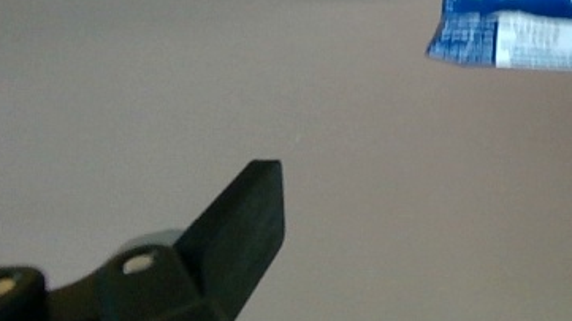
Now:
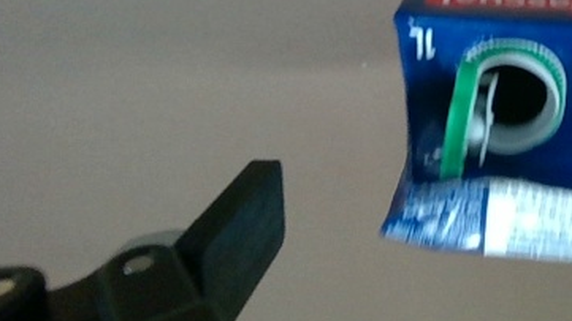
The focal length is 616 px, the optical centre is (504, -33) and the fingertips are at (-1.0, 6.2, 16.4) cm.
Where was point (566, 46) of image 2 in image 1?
out of view
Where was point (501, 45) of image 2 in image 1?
out of view
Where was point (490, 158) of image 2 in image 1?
out of view
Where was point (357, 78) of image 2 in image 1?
[388, 6]
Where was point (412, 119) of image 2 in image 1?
out of view
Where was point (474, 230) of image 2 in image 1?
[488, 51]
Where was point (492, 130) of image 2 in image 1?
out of view
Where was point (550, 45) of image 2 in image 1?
out of view
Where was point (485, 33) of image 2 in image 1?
out of view
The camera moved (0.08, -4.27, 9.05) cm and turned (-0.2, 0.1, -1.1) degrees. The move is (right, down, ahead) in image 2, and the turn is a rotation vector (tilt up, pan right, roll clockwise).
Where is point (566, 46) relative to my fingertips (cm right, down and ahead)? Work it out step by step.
Same point in image 1: out of view, so can't triangulate
Depth by eye: about 17.8 cm
Right of the camera = (x - centre x) * depth / focal length = (566 - 504) * 17.8 / 616 = 1.8 cm
Down from the camera = (y - centre y) * depth / focal length = (46 - (-33)) * 17.8 / 616 = 2.3 cm
Offset = (right, down, depth) - fingertips = (1.8, 2.3, 17.8) - (-1.0, 6.2, 16.4) = (2.8, -3.9, 1.4) cm
Between the fingers? no
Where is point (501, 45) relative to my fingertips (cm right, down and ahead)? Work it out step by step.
Same point in image 1: out of view, so can't triangulate
Depth by eye: about 17.7 cm
Right of the camera = (x - centre x) * depth / focal length = (501 - 504) * 17.7 / 616 = -0.1 cm
Down from the camera = (y - centre y) * depth / focal length = (45 - (-33)) * 17.7 / 616 = 2.2 cm
Offset = (right, down, depth) - fingertips = (-0.1, 2.2, 17.7) - (-1.0, 6.2, 16.4) = (0.9, -4.0, 1.3) cm
Between the fingers? no
